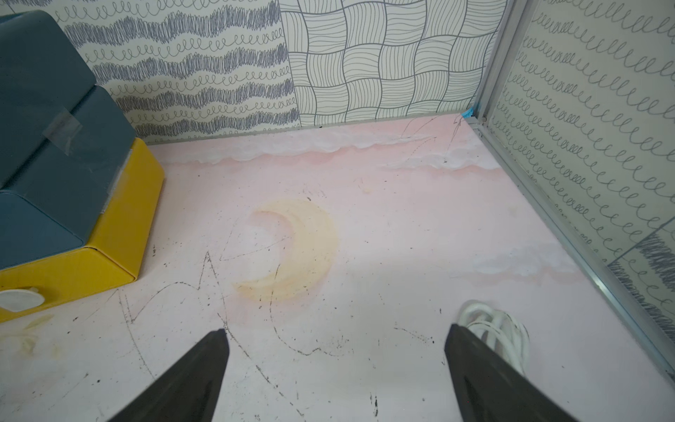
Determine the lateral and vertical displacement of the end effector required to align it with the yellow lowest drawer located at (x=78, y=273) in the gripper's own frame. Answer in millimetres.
280 left, 88 down
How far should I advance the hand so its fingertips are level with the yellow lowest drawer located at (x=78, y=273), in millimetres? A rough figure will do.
134
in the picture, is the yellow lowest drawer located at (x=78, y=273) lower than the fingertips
no
